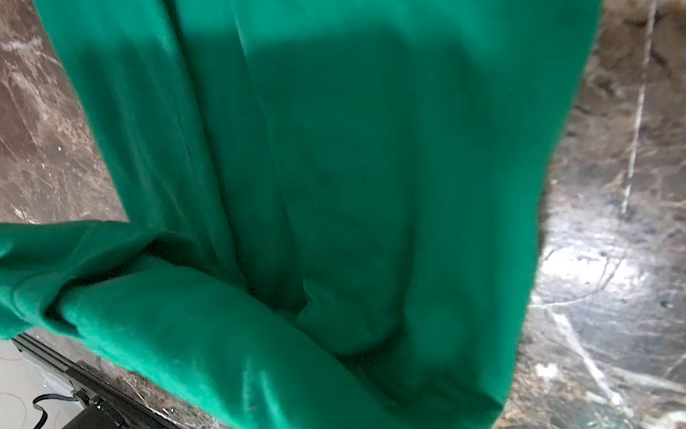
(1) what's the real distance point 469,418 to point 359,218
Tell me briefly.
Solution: Measured in 3D, the distance from point 469,418 to point 359,218 is 0.086 meters.
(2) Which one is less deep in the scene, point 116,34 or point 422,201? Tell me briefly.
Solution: Of the two, point 116,34 and point 422,201, the one nearest the camera is point 422,201.
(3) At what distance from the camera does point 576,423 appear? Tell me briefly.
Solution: Relative to the camera, point 576,423 sits at a depth of 0.156 meters.
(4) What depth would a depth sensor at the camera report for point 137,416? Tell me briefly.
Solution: The camera is separated from point 137,416 by 0.473 meters.
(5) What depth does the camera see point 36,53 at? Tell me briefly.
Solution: Looking through the camera, point 36,53 is about 0.243 meters away.
